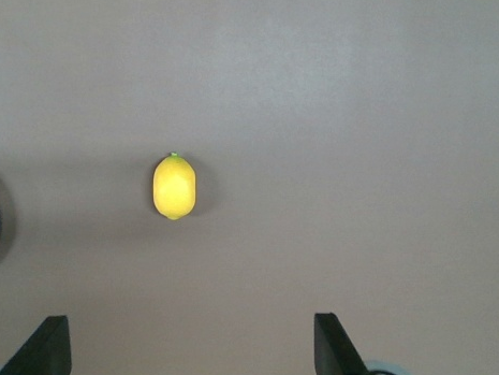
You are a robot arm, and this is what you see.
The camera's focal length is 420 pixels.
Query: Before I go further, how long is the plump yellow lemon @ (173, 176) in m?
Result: My estimate is 0.091 meters.
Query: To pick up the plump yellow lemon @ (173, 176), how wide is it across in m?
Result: Approximately 0.055 meters.
